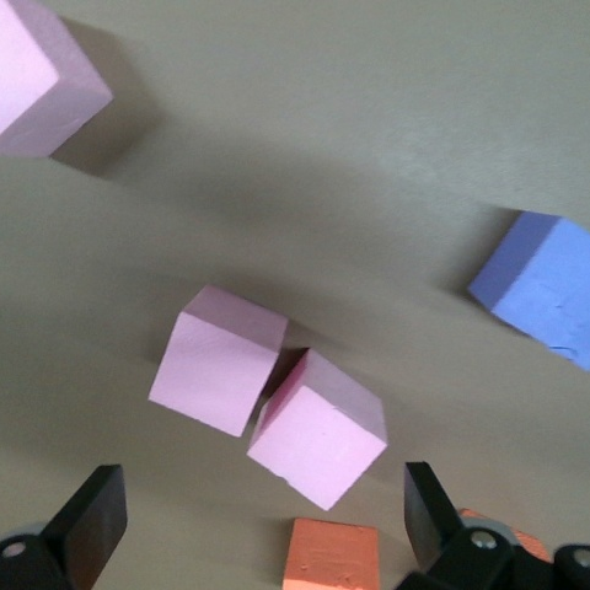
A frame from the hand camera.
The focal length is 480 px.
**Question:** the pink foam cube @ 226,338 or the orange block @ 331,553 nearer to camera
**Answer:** The pink foam cube, I think.

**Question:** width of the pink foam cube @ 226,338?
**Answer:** I'd say 5.9 cm.

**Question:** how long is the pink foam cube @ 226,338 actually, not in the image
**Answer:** I make the pink foam cube @ 226,338 about 8.2 cm.

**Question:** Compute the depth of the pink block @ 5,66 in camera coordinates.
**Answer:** Roughly 24.4 cm.

